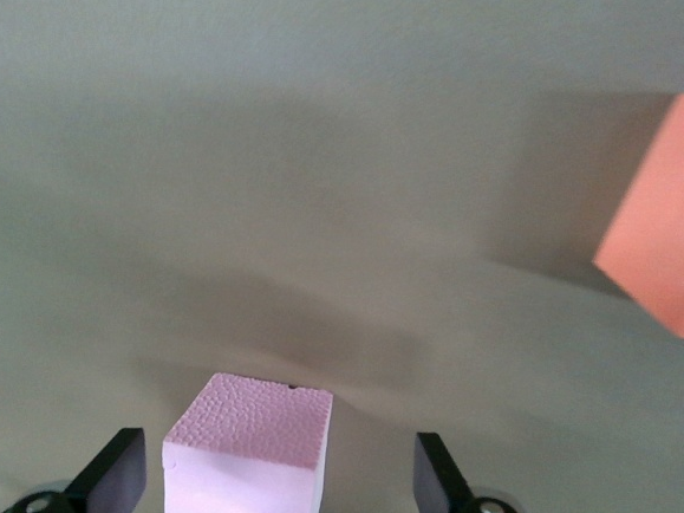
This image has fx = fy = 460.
side offset the pink block near (243, 450) (inches; count right as positive) = -0.6
